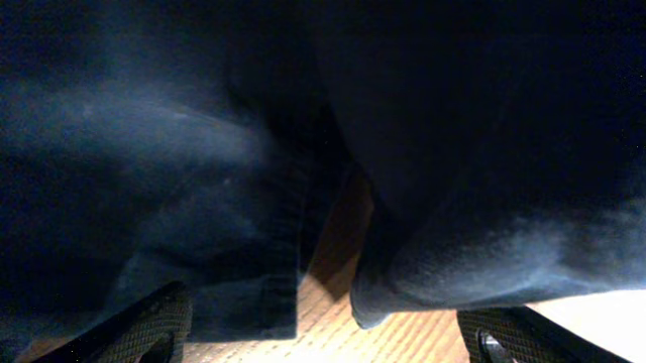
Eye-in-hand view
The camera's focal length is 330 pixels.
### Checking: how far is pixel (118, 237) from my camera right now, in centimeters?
It's 12 cm away.

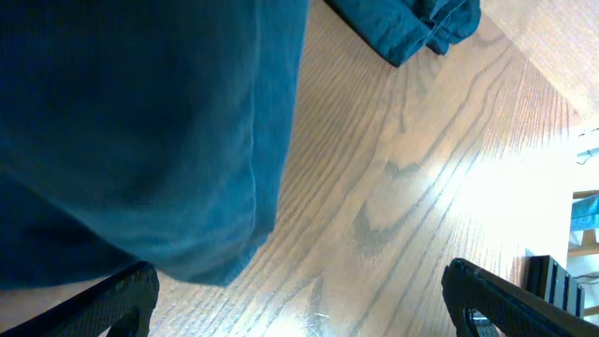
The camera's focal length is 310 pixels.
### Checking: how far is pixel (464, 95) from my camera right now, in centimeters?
It's 40 cm away.

